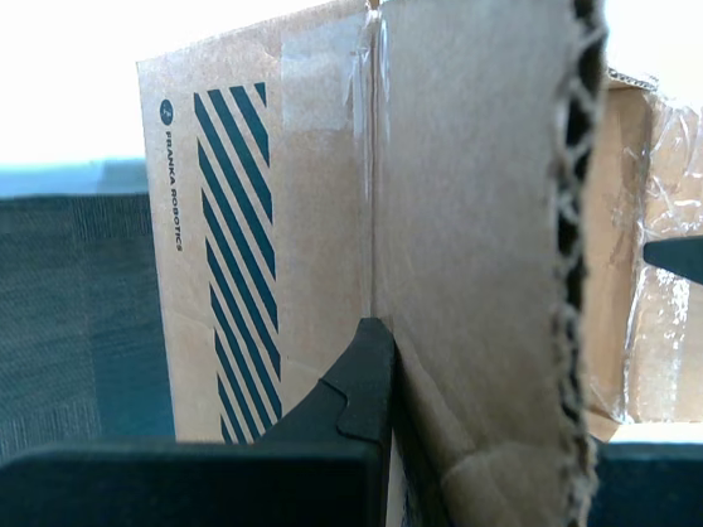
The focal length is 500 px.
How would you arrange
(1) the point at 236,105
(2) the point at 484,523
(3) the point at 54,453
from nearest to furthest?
(3) the point at 54,453, (2) the point at 484,523, (1) the point at 236,105

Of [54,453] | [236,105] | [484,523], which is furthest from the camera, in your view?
[236,105]

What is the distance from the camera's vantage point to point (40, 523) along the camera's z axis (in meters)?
0.036

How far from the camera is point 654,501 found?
36 millimetres

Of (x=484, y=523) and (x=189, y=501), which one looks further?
(x=484, y=523)

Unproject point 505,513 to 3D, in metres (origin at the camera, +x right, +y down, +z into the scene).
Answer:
(0.016, 0.026, 0.052)

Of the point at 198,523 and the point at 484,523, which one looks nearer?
the point at 198,523

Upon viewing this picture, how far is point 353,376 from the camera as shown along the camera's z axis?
7.6cm

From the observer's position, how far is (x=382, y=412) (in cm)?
6.5

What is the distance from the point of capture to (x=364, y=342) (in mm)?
90

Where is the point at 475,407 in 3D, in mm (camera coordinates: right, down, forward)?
(16, 19, 66)

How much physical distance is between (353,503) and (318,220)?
0.283 ft

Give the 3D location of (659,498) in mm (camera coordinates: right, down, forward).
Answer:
(22, 17, 36)

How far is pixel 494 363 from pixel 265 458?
0.034 metres

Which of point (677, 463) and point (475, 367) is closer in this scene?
point (677, 463)

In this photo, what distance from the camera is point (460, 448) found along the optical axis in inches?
2.57

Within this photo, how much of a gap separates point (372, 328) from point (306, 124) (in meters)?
0.050

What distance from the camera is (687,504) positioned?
0.118ft

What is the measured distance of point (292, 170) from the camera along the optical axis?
0.392 ft

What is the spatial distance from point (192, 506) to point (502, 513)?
3.4 cm

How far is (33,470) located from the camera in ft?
0.113

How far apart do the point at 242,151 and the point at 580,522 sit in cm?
11.5

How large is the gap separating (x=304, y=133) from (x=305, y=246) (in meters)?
0.027
